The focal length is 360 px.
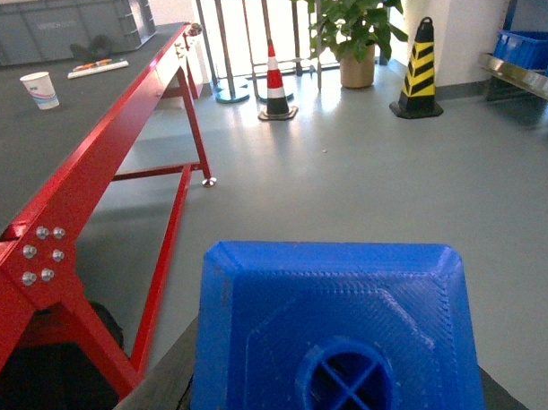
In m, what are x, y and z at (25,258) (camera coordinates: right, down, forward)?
(-0.362, 0.078, 0.536)

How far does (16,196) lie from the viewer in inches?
24.79

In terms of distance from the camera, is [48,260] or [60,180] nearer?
[48,260]

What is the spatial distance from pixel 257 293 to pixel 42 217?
64.6 centimetres

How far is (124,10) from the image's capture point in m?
1.54

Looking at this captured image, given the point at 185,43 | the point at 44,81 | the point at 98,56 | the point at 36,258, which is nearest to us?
the point at 36,258

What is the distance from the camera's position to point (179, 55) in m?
1.75

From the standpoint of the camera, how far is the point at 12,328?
49.5cm

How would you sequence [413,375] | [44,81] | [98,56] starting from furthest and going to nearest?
1. [98,56]
2. [44,81]
3. [413,375]

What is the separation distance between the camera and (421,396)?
58 millimetres

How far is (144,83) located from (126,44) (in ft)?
1.72

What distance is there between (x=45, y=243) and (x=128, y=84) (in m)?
0.73

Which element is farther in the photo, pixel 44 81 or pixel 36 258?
pixel 44 81

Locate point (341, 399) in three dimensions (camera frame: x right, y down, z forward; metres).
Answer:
(0.011, 0.033, 0.059)

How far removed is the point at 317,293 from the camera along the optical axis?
60 mm

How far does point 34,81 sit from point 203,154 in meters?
1.18

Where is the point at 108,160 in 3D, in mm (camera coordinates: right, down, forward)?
(-385, -103, 857)

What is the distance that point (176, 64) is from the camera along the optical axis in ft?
5.46

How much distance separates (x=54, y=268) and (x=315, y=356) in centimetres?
64.9

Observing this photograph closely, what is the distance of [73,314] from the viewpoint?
0.63 m

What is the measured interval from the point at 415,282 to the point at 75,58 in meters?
1.85

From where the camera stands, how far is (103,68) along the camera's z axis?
1.34 meters
